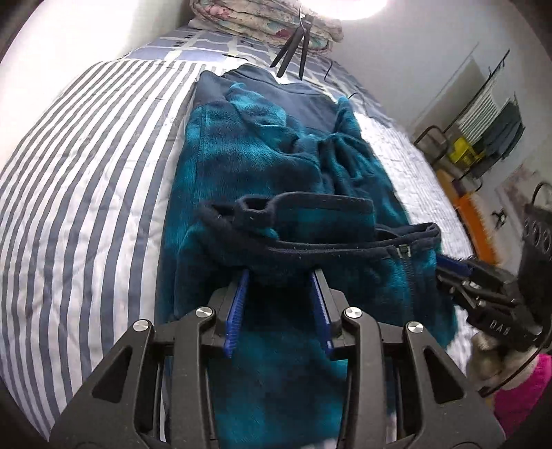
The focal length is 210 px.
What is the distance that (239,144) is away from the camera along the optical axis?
181 mm

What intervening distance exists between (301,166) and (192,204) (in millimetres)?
97

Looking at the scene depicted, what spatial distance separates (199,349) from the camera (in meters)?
0.06

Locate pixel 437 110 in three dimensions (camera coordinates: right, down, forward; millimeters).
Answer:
(1829, -1243, 1646)

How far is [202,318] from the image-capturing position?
0.233ft

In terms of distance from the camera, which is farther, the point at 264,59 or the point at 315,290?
the point at 264,59

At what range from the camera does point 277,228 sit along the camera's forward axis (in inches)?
4.52

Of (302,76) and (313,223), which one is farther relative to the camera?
(302,76)

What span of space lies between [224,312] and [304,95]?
1.378ft

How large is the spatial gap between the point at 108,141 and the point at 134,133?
0.112 feet

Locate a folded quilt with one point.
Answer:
(262, 17)

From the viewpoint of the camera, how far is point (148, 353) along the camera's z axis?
0.05 m

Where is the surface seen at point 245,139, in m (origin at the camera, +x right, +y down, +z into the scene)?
(-0.028, -0.075, 0.188)

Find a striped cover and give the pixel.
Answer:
(86, 207)

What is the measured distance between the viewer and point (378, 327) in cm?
6.5

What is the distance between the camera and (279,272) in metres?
0.11

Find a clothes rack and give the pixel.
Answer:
[483, 131]

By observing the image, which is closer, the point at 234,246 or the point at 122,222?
the point at 234,246

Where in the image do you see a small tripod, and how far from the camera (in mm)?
[291, 50], 447 mm

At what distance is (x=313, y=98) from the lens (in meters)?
0.38

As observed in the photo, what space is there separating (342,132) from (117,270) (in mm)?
324
